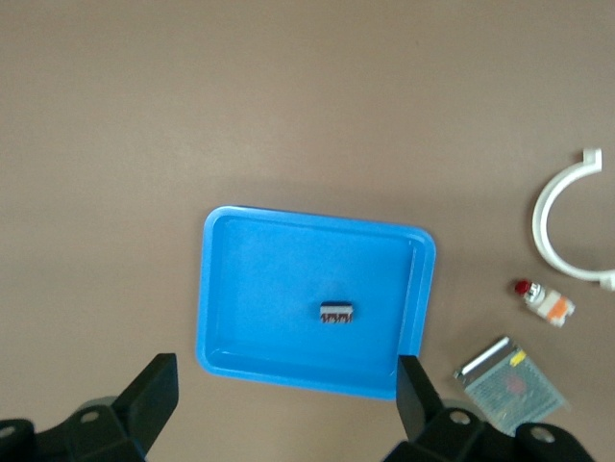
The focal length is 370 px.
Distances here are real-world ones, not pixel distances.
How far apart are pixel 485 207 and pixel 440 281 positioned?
127 millimetres

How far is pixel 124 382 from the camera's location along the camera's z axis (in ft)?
2.016

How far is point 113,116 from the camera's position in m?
0.552

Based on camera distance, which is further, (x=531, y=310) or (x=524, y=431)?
(x=531, y=310)

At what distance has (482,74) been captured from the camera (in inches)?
20.27

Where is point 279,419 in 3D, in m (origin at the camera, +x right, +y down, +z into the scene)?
(-0.052, 0.301, 0.608)

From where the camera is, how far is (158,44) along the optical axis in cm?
53.4

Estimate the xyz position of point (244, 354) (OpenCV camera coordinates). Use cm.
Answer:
(-10.5, 19.0, 59.3)

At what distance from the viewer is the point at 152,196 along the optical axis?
566 mm

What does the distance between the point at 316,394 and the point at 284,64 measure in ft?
1.659

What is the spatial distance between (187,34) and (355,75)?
247 mm

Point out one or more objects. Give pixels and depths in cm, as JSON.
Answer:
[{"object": "table", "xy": [279, 421], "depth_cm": 60.9}]

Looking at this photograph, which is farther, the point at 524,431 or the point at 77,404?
the point at 77,404

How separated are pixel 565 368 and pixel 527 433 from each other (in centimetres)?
59.8

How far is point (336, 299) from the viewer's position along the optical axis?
571mm

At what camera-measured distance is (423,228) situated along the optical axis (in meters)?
0.550

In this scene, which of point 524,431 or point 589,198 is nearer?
point 524,431

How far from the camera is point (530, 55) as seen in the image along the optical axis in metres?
0.508
